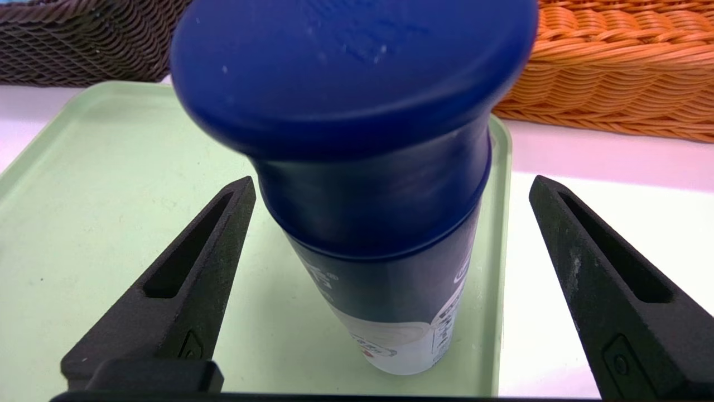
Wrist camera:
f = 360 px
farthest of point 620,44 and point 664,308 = point 620,44
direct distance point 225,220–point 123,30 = 290 mm
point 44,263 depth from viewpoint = 250 mm
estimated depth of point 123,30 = 291 mm
